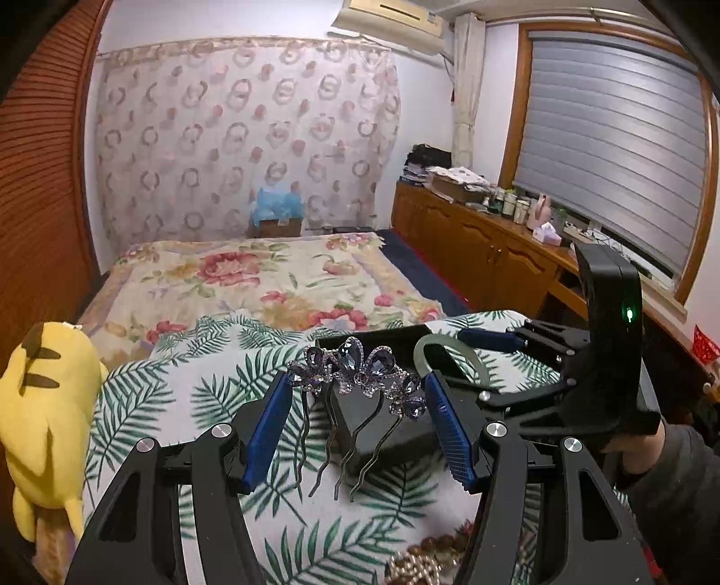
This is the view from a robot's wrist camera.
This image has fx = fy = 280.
Which is the more distant of the spot at pixel <476, 205> and the hair comb at <355, 373>? Answer: spot at pixel <476, 205>
Between the spot at pixel <350, 303> and the spot at pixel <444, 195>, how much farther out is the latter in m? Leave out the unit. Answer: 0.80
How far away from the viewer does the spot at pixel <531, 198> sit in m? Leave out the unit. Answer: 1.56
Say the depth of the spot at pixel <180, 196>. (Unit: m) Leave out the unit. Answer: 1.53
How far into the scene is the spot at pixel <572, 207>, counting from the camera in m? Leave out the unit. Answer: 1.28
